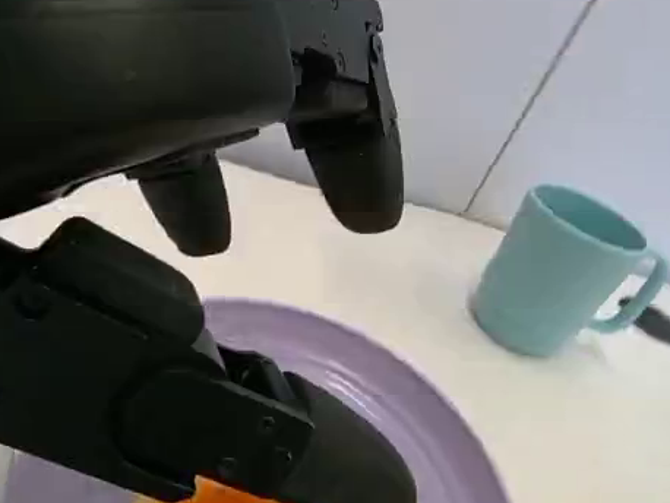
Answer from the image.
Question: How far into the scene is pixel (288, 351), counting from the camera?
Answer: 30.0 centimeters.

Question: Ranking pixel (454, 367) and pixel (433, 46) by distance from the camera, which comes out farther?
Answer: Pixel (433, 46).

Question: Check whether the distance from the camera to pixel (392, 57) is below 100 centimeters. Yes or no?
Answer: Yes.

